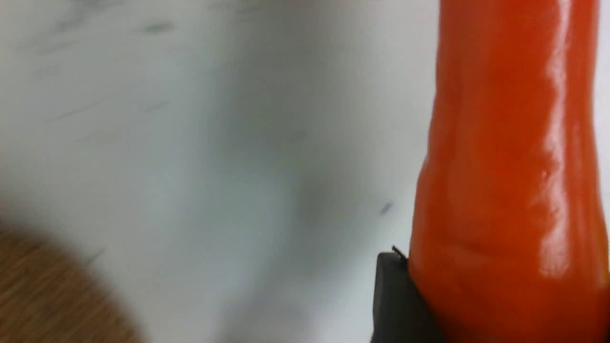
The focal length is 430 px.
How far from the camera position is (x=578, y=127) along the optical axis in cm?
7.9

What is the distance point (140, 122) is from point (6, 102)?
47mm

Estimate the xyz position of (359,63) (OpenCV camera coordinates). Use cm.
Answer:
(1.7, -3.7, 14.1)

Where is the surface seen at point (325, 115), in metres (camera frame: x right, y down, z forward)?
(0.007, -0.022, 0.150)

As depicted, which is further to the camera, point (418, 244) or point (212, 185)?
point (212, 185)

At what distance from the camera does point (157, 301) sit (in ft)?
0.626

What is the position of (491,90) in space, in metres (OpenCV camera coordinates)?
(0.034, -0.016, 0.079)

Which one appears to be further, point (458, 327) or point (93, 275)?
point (93, 275)

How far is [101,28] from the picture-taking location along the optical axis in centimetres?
13.9

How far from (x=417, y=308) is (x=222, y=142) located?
9.6cm

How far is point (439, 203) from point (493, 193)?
0.011 meters

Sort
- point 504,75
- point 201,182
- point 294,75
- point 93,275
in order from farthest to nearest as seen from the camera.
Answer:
point 93,275 → point 201,182 → point 294,75 → point 504,75

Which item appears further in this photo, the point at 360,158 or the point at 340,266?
the point at 340,266

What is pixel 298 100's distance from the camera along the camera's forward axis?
148 millimetres

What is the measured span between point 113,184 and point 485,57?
0.460ft

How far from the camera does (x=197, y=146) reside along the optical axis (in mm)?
158

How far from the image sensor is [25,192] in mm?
170

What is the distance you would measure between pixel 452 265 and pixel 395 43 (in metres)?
0.079

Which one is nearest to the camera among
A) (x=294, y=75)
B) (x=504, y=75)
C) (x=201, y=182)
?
(x=504, y=75)

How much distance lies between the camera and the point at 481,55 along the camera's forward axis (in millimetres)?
79

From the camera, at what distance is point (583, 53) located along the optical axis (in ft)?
0.249

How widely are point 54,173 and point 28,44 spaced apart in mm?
49

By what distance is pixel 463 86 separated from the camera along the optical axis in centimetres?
8.3
